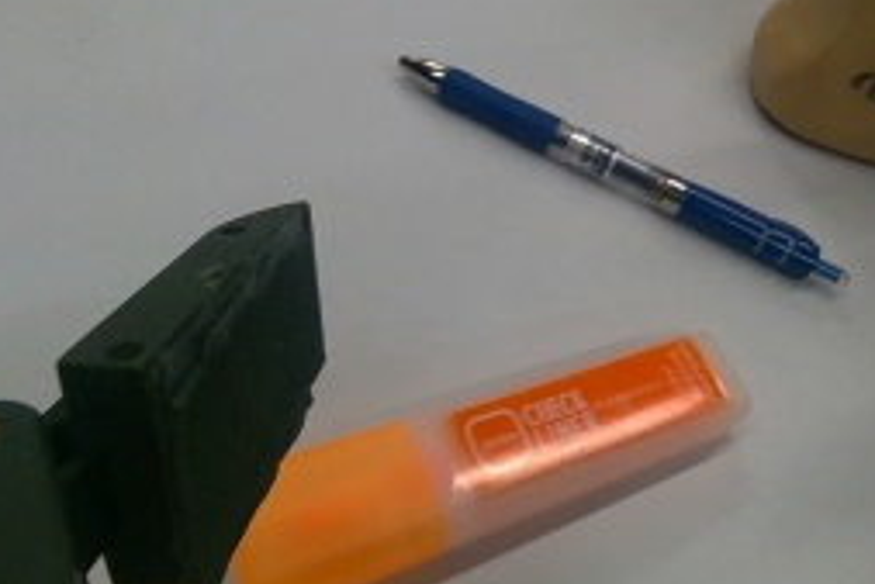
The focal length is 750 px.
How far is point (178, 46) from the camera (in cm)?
22.4
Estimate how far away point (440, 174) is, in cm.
21.7
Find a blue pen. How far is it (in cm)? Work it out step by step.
Position in the image: (617, 164)
Edge pixels: (403, 59), (843, 278)
Size in pixels = √((843 - 403)² + (278 - 59)²) = 491 px
Actual size ≈ 14.8 cm
Distance from the camera = focal length × actual size / size in pixels = 750 × 14.8 / 491 = 22.6 cm
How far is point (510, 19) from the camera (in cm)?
27.4
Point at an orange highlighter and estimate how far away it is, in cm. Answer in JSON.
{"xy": [506, 461], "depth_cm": 14.9}
